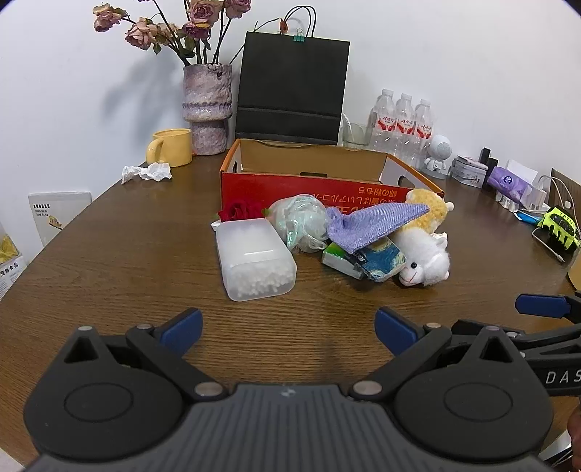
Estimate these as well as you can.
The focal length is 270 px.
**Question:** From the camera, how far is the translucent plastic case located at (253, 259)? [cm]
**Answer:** 23.6 cm.

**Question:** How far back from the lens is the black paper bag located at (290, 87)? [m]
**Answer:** That's 0.575 m.

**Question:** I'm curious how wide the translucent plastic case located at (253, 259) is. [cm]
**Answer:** 6.6 cm

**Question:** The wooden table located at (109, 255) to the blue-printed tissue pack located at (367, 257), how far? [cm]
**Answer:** Straight line: 30.2 cm.

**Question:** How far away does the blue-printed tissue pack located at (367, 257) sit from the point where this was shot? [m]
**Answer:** Approximately 0.265 m.

